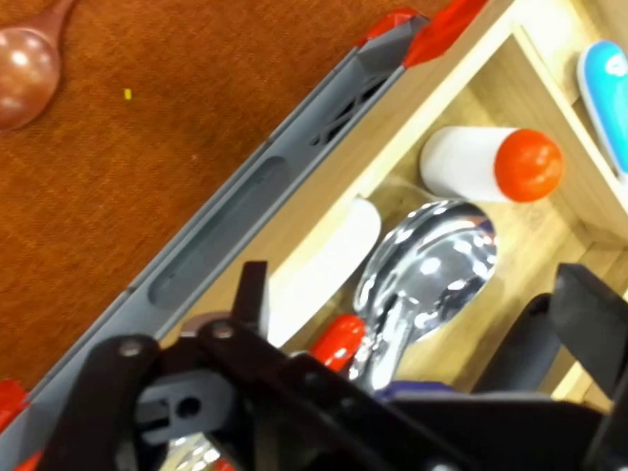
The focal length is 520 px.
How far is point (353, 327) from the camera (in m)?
0.225
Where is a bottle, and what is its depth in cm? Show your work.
Location: (462, 163)
Edge pixels: (419, 162), (564, 167)
Size in the image = √((564 − 419)² + (167 − 162)²) = 145 px
True size ≈ 6.4 cm
Depth = focal length × true size / size in the image = 520 × 6.4 / 145 = 23.0 cm
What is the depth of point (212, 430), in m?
0.115
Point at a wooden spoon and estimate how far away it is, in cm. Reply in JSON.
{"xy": [12, 74], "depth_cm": 27.3}
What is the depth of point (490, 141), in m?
0.213
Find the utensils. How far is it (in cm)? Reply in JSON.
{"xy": [435, 273], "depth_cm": 23.0}
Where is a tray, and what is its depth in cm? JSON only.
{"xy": [370, 144], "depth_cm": 21.0}
